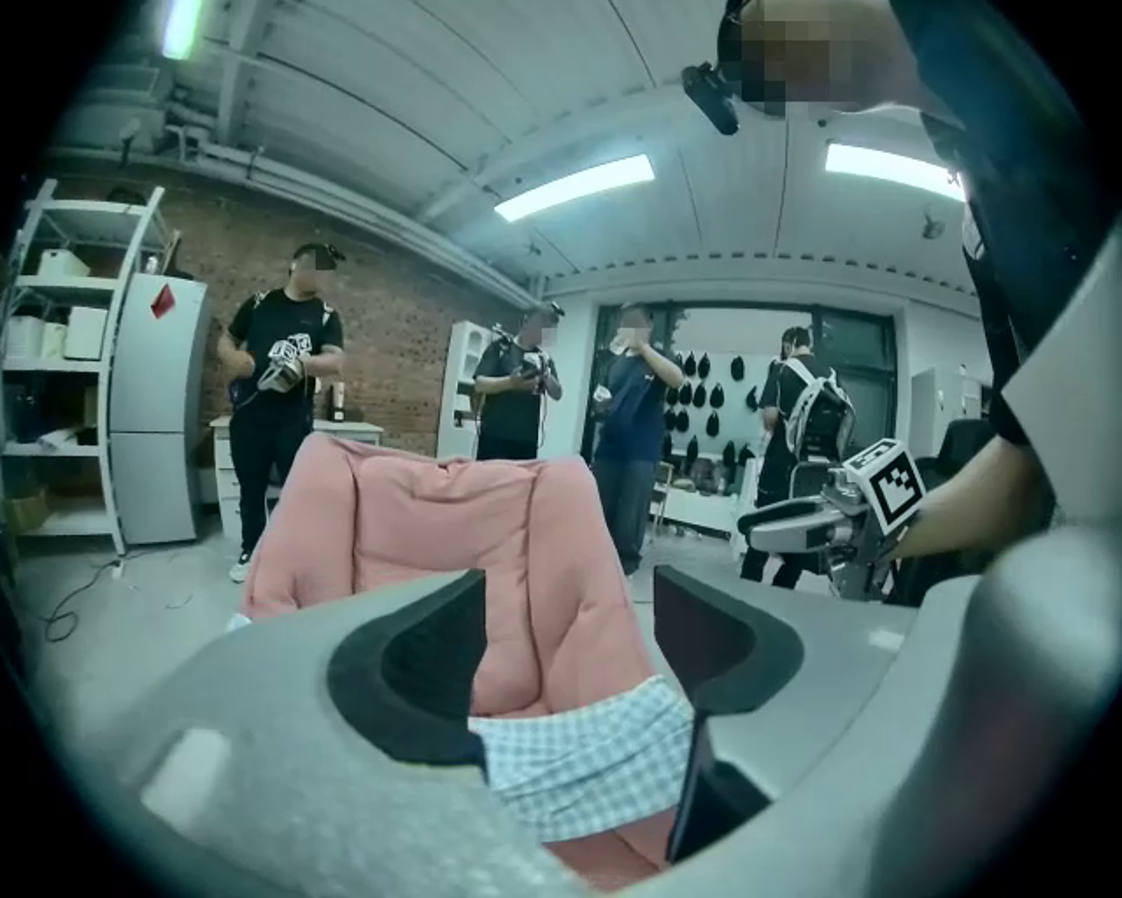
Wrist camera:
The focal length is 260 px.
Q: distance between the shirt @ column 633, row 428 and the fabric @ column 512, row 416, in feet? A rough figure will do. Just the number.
2
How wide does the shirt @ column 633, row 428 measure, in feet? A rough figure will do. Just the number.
1
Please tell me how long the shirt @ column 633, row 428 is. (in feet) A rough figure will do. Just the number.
2
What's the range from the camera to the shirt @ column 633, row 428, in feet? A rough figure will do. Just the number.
5
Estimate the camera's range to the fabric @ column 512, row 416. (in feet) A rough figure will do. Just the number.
5
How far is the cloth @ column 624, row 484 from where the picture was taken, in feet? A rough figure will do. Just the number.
5
